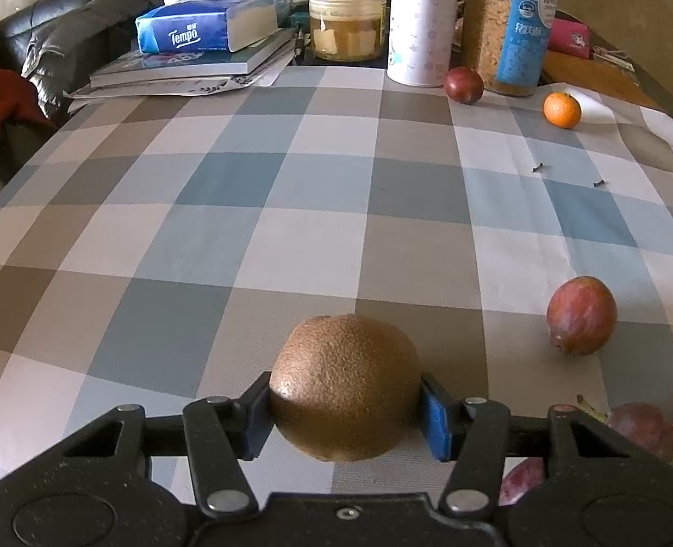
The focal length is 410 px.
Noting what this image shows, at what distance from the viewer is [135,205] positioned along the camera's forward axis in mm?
256

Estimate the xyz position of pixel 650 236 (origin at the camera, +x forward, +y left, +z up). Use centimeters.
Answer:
(23.2, -23.0, 3.0)

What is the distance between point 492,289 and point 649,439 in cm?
11.3

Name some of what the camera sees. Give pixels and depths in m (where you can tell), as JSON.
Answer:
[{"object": "labelled clear jar", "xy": [515, 24]}, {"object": "yellow-lidded jar", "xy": [346, 13], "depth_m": 0.374}, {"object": "white flask", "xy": [422, 13], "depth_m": 0.317}, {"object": "tissue box", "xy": [205, 26], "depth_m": 0.389}, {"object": "brown kiwi", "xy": [346, 386], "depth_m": 0.118}, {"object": "purple fruit", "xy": [642, 430], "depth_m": 0.116}]

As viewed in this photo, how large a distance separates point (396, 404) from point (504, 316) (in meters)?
0.099

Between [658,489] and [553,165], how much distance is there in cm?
29.4

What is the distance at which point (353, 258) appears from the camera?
21.8 cm

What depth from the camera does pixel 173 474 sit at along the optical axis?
140 mm

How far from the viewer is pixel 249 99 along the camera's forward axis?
14.11 inches

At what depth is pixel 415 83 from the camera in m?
0.370

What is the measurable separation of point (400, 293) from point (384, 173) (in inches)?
4.09

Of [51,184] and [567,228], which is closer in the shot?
[567,228]

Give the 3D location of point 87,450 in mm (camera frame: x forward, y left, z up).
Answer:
(72, 56, -39)

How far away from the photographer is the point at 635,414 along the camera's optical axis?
122 millimetres

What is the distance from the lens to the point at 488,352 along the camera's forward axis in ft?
0.584

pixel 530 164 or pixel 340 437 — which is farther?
pixel 530 164

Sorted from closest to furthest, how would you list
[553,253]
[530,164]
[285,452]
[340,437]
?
[340,437], [285,452], [553,253], [530,164]

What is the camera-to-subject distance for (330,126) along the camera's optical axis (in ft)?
1.035
